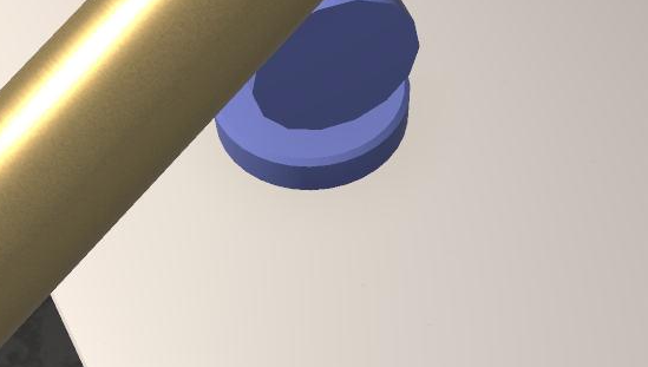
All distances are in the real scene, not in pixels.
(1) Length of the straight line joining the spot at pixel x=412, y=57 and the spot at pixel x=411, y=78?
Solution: 12.2 centimetres.
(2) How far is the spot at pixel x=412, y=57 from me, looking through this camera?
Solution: 55.2 centimetres.
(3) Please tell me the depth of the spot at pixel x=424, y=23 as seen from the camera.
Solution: 70.8 centimetres.
